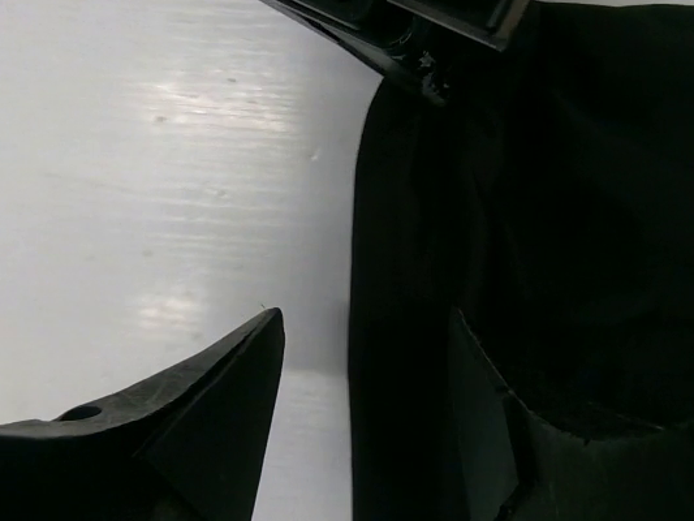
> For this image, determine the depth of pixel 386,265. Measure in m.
0.18 m.
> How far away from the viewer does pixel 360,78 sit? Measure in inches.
7 in.
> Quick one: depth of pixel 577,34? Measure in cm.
17 cm.
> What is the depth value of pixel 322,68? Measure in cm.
18 cm.
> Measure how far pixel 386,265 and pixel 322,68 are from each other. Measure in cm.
7 cm.
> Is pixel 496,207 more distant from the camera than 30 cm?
Nope.
